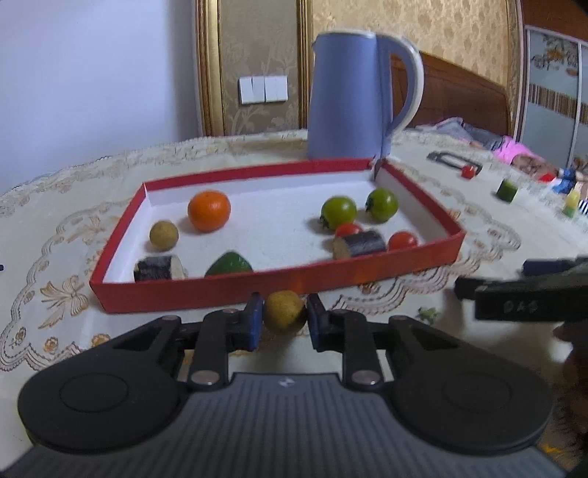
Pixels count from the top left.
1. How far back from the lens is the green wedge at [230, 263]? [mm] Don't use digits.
One hundred eighty-five millimetres.
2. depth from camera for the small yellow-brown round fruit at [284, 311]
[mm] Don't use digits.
One hundred thirty-five millimetres.
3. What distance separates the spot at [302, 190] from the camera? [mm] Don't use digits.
Three hundred thirty-five millimetres.
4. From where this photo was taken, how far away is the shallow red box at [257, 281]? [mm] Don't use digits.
One hundred seventy-six millimetres.
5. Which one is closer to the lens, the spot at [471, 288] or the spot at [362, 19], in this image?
The spot at [471, 288].
